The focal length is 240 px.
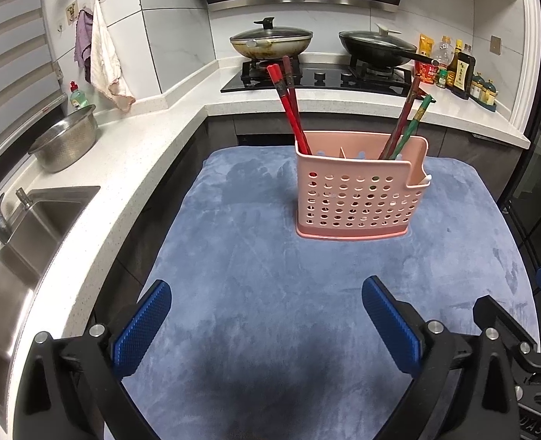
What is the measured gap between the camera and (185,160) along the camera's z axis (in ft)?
1.820

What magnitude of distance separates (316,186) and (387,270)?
0.528ft

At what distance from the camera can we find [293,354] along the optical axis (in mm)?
244

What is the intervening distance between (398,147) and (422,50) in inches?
42.93

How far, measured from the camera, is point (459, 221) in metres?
0.337

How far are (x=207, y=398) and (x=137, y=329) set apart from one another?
0.221m

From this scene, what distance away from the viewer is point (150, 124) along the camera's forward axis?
0.570 m

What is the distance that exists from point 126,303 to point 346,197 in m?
0.410

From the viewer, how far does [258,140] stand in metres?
0.719

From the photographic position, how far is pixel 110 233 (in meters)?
0.308

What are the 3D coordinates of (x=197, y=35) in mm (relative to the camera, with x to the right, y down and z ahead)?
(-311, -790, 743)

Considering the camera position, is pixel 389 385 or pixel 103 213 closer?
pixel 389 385

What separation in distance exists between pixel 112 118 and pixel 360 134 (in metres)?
0.833

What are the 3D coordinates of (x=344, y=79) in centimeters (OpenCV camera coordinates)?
(25.1, -46.3, 65.0)

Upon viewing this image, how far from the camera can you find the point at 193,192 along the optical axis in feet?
1.446

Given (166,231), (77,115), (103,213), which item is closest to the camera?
(103,213)

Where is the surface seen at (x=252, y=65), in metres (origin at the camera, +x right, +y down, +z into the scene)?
(-0.068, -0.604, 0.773)

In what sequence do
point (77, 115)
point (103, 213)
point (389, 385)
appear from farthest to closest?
point (77, 115) > point (103, 213) > point (389, 385)

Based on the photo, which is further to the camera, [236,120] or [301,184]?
[236,120]

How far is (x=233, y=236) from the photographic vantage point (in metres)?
0.364

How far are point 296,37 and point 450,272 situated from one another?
805 millimetres

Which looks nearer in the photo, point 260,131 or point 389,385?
point 389,385

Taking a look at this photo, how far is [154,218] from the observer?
1.473 feet
